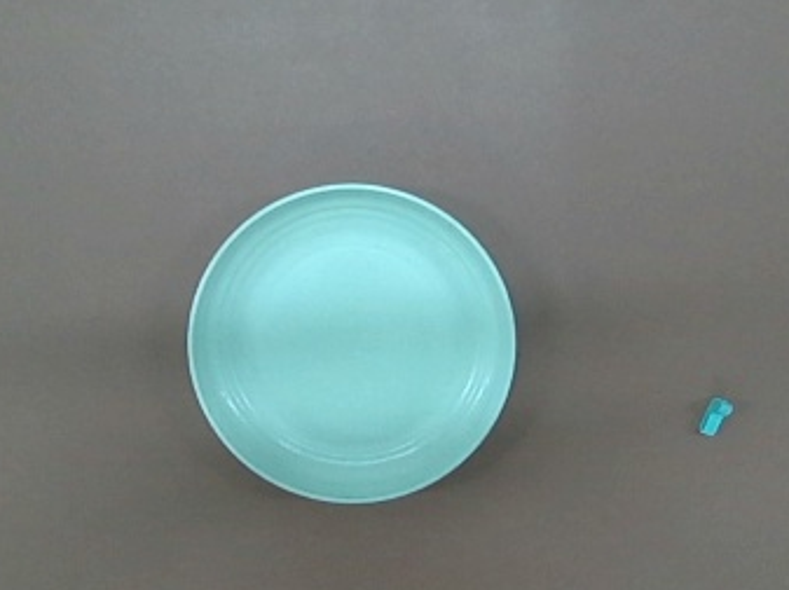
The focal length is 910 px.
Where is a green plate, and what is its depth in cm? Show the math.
Position in the image: (352, 328)
Edge pixels: (188, 344), (513, 344)
Span in the image = 513 - 188 = 325 px
Real span ≈ 19.8 cm
Depth = focal length * real span / span in the image = 910 * 19.8 / 325 = 55.4 cm
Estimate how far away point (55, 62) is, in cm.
54.1
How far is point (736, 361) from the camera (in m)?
0.583
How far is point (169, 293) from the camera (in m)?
0.568
